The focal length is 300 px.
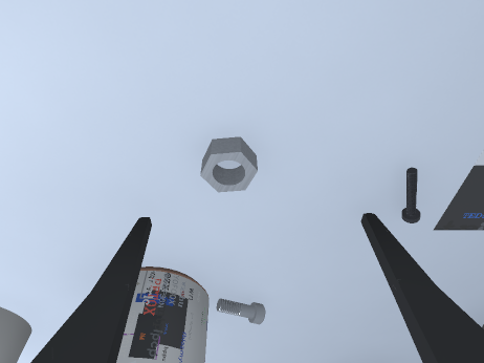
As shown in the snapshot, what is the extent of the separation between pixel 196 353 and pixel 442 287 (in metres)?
0.155

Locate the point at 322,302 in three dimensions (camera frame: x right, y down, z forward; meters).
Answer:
(0.053, 0.080, 0.206)

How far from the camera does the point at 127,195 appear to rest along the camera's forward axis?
0.137 metres

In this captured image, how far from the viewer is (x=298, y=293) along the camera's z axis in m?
0.198

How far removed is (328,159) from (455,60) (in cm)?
5.2

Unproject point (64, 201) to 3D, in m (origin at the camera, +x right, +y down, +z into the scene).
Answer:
(-0.082, 0.009, 0.139)

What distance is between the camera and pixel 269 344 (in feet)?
0.829

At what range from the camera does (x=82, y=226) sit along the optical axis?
0.151 meters

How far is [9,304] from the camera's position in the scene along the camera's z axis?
20.3cm

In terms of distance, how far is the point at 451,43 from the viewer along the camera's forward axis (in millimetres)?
95

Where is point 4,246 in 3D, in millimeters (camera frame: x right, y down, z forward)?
(-127, 35, 161)

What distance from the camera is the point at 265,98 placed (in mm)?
106

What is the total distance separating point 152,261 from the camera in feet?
0.565

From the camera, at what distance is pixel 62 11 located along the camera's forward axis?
8.6cm
